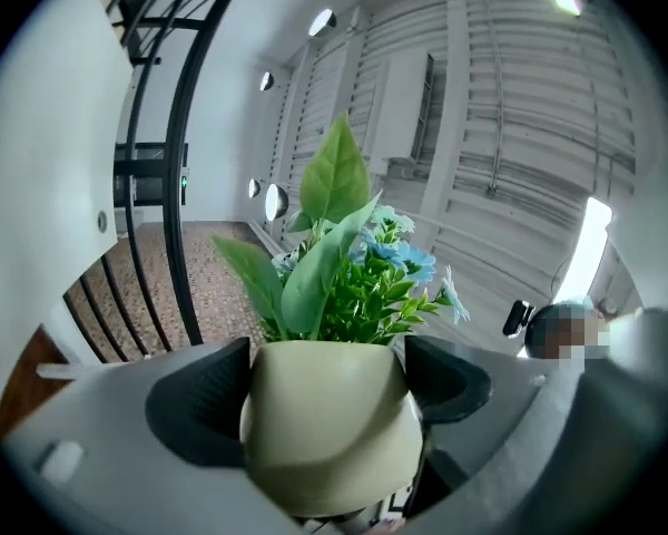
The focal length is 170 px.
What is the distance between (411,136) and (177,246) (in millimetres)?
2050

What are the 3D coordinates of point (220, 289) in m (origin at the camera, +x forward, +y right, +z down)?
(2.213, -1.674, 0.339)

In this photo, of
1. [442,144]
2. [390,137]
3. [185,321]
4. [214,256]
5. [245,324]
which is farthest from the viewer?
[214,256]

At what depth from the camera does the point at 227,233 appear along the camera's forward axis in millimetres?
4288

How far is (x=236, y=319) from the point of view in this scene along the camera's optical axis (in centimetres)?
183.6

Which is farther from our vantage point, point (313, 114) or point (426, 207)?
point (313, 114)

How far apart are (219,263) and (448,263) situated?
11.669 feet

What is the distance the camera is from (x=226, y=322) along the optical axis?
1.744 meters

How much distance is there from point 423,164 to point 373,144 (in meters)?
0.628

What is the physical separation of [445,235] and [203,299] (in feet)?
10.014

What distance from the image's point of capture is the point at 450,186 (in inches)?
53.68

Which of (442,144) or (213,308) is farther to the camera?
(213,308)

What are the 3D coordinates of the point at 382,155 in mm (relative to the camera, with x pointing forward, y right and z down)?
(1578, 534, -1211)

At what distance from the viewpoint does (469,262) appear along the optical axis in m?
1.407

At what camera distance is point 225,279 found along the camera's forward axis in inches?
96.45

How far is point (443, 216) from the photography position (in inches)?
60.25

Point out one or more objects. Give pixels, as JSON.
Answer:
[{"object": "cream flower pot", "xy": [324, 422]}]

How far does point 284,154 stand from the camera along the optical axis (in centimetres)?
376.5
